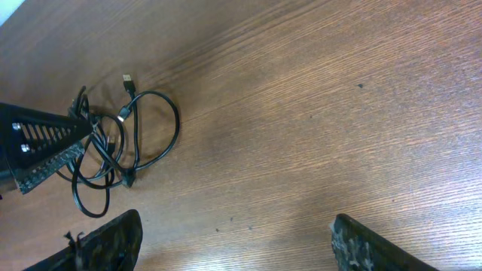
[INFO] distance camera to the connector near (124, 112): 424 millimeters.
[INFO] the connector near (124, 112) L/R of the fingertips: Left.
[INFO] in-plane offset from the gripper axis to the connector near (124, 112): Left 201 millimeters; down 70 millimeters.
